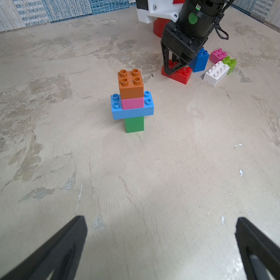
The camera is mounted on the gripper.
fingers -> the white brick near 216,72: lateral, vertical, depth? Tell me briefly.
=> Travel 120mm right, 47mm up and 316mm forward.
